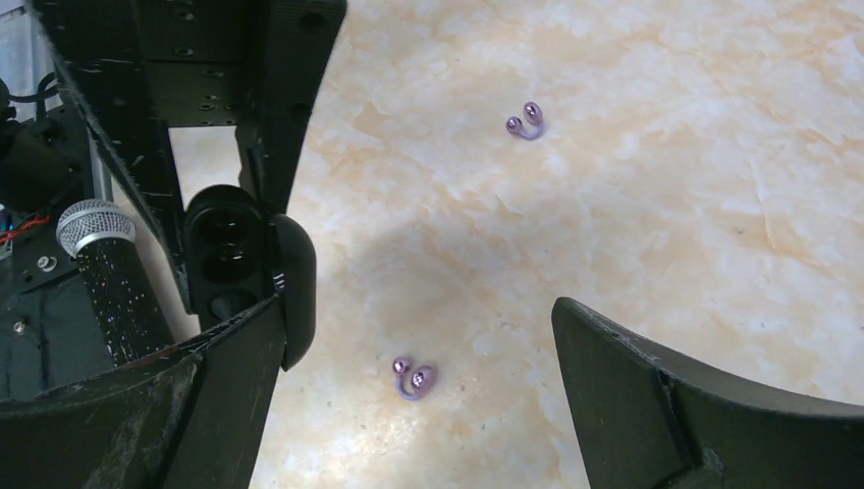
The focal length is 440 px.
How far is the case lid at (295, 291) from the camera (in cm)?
16.6
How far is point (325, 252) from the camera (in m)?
0.343
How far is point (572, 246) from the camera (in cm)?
31.4
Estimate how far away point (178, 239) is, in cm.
15.0
